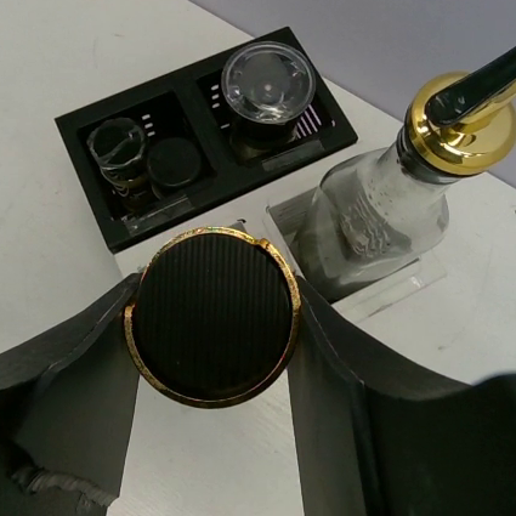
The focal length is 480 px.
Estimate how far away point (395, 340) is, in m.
0.418
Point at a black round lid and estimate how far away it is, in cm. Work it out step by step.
Location: (214, 315)
Opposite edges: (179, 401), (249, 237)
Apparent size = √((249 − 179)² + (401 − 237)²) = 178 px
Physical size ≈ 4.4 cm
Depth = focal length × physical size / apparent size = 480 × 4.4 / 178 = 11.9 cm
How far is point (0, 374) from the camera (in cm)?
7.1
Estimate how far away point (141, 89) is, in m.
0.343
